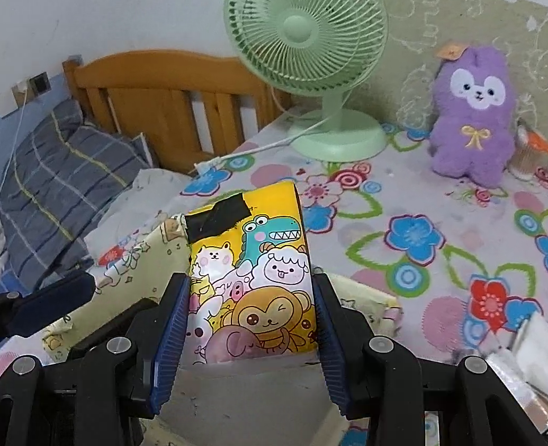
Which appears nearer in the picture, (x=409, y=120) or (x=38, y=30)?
(x=409, y=120)

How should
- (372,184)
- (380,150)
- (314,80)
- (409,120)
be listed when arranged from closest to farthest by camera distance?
(314,80) → (372,184) → (380,150) → (409,120)

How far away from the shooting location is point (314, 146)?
0.507 m

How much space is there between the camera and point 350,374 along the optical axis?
74mm

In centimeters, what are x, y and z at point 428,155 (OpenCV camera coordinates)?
(25.8, -10.7, 49.3)

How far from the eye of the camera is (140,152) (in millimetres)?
945

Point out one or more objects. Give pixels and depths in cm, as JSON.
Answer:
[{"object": "green fan", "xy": [305, 49], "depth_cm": 35.6}, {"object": "tissue pack", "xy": [252, 288], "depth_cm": 10.8}]

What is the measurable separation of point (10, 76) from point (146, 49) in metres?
0.640

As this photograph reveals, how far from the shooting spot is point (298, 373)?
0.254 m

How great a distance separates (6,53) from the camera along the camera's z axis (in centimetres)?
78.9

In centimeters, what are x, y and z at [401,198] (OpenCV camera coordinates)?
(17.4, -3.2, 42.0)

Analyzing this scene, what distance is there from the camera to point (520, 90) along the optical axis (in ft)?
1.336

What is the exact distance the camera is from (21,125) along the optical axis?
93.0cm

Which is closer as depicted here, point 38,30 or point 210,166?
point 210,166

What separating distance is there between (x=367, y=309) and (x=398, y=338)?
100 mm

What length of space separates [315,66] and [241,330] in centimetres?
36.1

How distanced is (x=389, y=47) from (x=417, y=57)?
0.054 metres

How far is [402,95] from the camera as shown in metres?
0.544
